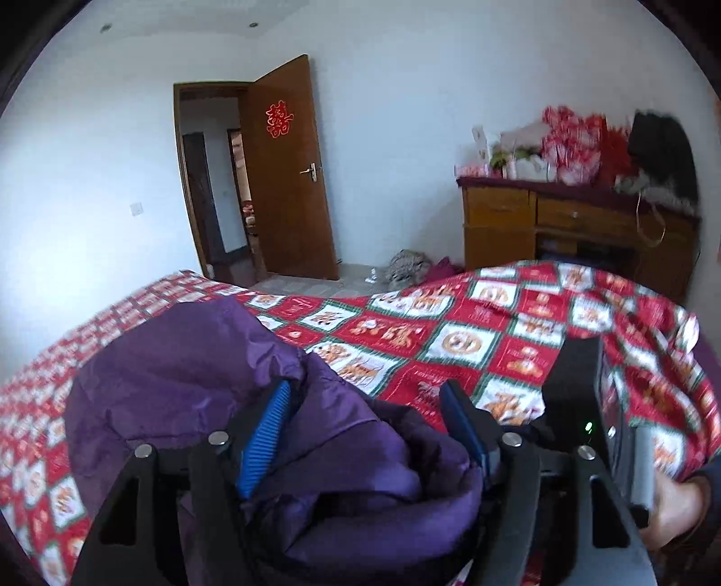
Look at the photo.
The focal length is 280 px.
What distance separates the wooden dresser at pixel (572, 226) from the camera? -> 84.6 centimetres
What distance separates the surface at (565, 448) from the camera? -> 9.4 centimetres
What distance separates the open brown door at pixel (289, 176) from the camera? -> 212.9 centimetres
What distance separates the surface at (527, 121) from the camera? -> 108.1 centimetres
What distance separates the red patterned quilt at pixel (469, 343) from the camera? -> 35.3 centimetres
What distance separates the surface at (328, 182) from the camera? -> 206.9 centimetres
